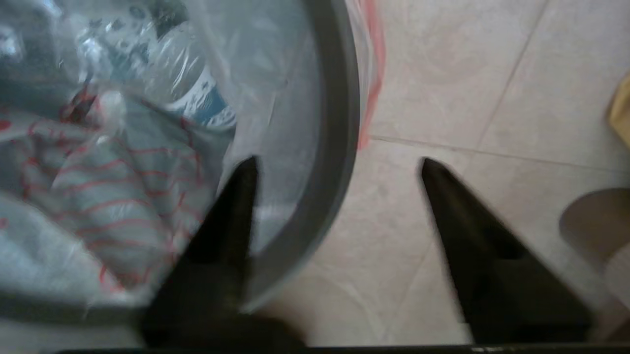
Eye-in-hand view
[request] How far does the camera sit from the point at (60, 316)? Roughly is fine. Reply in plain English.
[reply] The estimated depth of the point at (60, 316) from the camera is 0.15 meters.
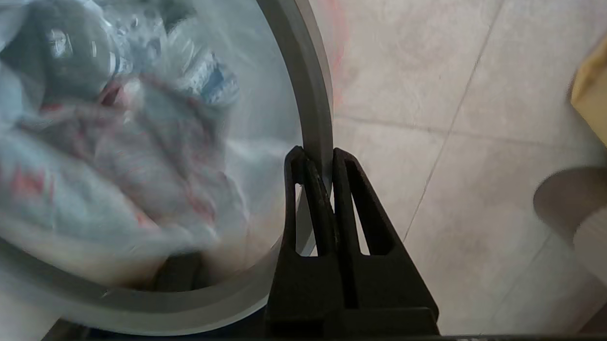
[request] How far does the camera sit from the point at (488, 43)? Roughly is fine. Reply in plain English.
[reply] The estimated depth of the point at (488, 43) from the camera is 0.43 meters.
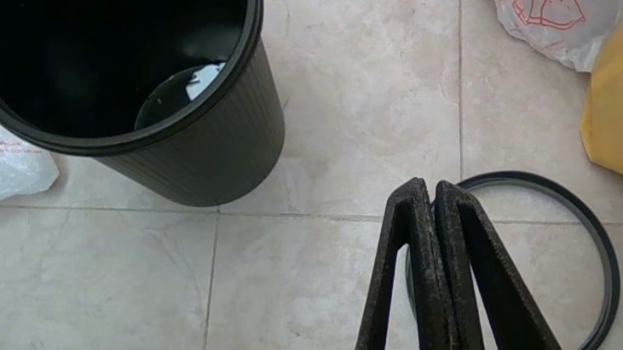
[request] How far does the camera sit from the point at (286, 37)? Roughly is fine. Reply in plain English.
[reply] The estimated depth of the point at (286, 37) from the camera is 0.77 meters.
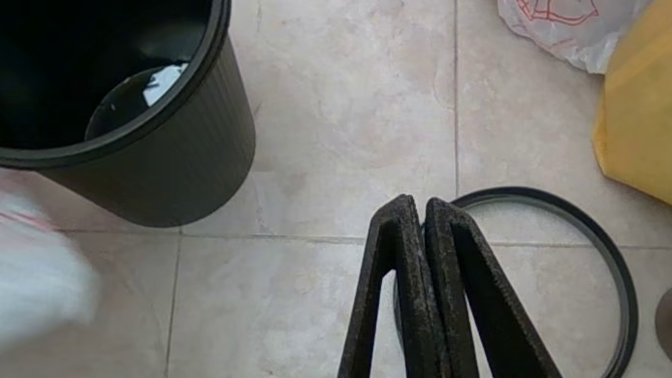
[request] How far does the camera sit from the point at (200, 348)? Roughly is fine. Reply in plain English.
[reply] The estimated depth of the point at (200, 348) from the camera is 0.66 meters.
